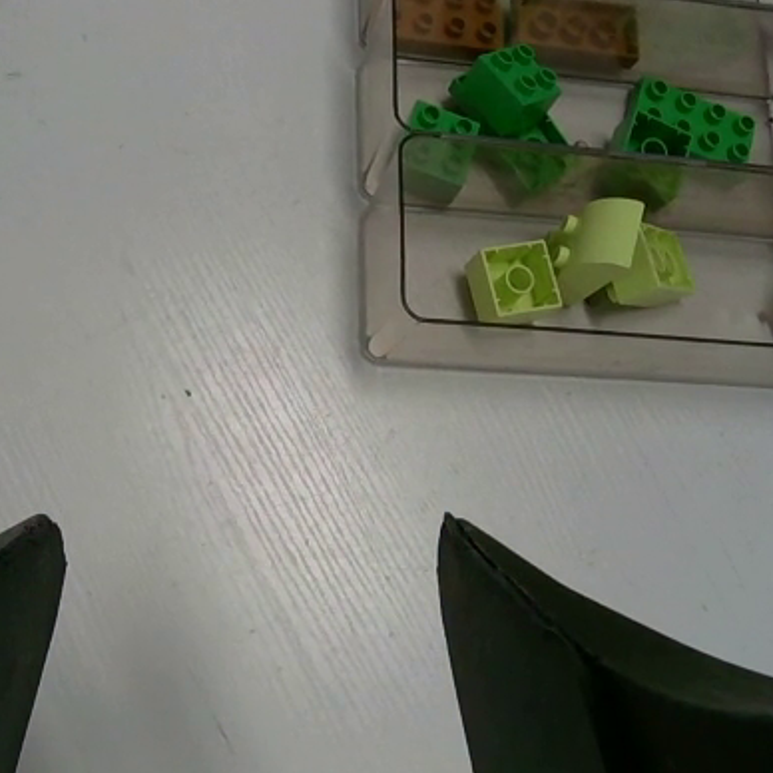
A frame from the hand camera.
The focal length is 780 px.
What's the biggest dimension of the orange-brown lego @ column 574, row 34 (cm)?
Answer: 6.1 cm
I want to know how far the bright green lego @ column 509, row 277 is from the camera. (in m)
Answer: 0.344 m
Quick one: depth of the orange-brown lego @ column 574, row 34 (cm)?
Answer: 37.7 cm
